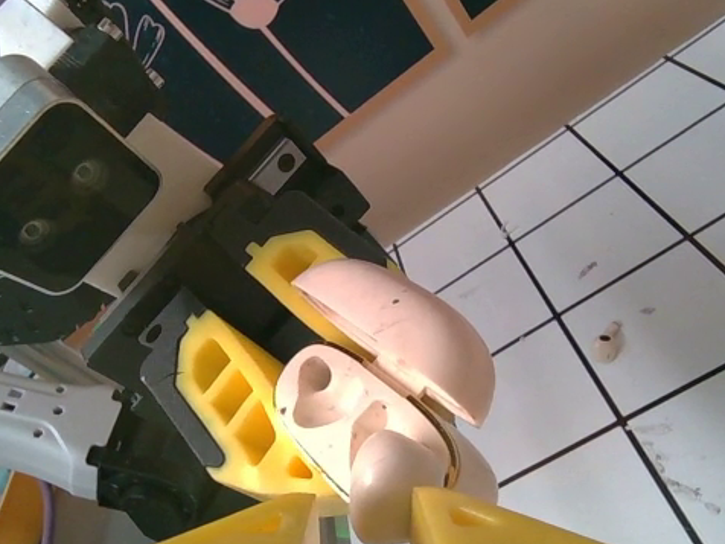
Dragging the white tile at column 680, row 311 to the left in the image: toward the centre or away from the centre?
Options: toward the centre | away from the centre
toward the centre
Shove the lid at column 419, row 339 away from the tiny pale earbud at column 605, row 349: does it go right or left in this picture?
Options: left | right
left
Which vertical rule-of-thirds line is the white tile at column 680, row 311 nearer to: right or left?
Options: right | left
right
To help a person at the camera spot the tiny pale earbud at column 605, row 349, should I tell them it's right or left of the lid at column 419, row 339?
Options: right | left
right
